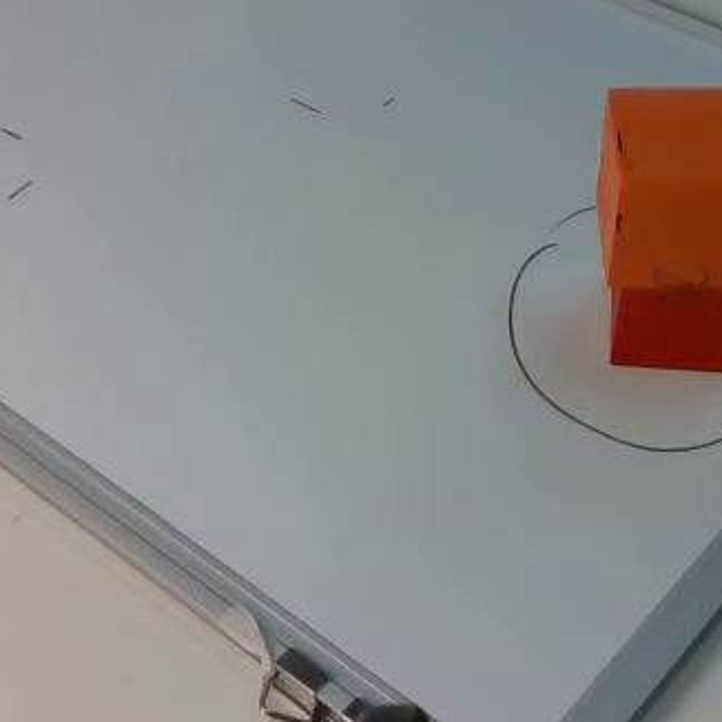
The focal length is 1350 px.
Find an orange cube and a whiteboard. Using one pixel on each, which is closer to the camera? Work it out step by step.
Orange cube: at (683, 176), depth ~ 45.3 cm
Whiteboard: at (187, 156), depth ~ 61.8 cm
Comparison: 45.3 < 61.8
Closer to the camera: orange cube
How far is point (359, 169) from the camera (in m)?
0.611
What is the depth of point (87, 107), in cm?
64.4
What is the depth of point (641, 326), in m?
0.507
